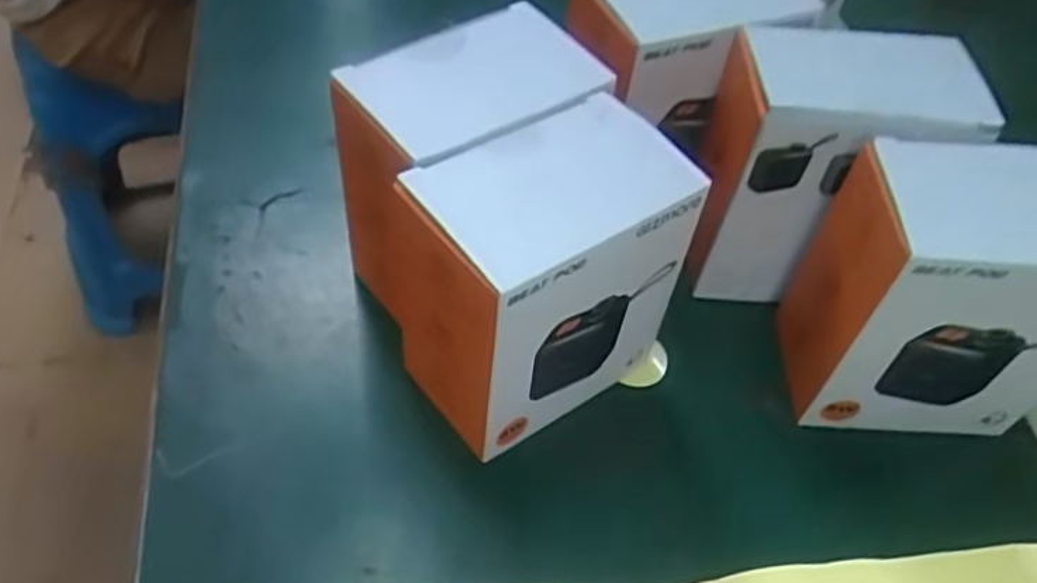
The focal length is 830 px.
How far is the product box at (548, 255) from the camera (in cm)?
34.3
